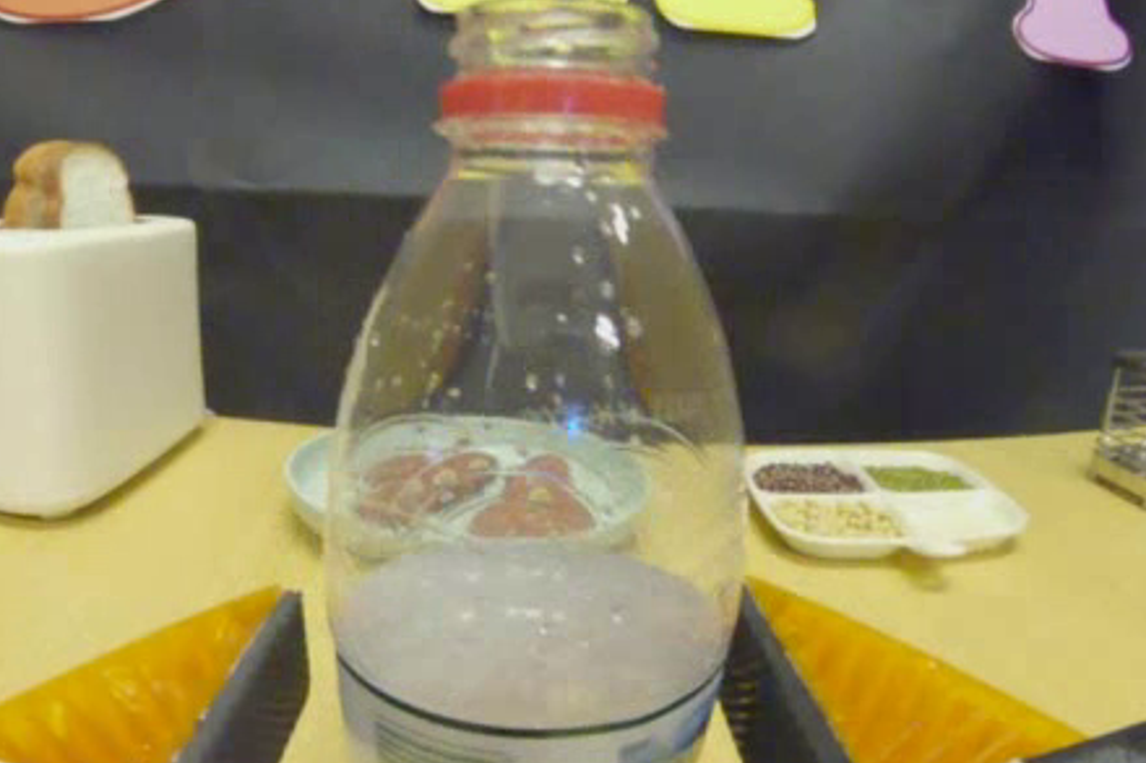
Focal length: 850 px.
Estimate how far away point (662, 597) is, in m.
0.107
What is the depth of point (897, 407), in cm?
70.3
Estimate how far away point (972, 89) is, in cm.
69.3
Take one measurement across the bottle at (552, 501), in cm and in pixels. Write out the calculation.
Physical span ~ 5.7 cm
Edge pixels: (329, 501), (738, 501)
Span in pixels = 738 - 329 = 409 px
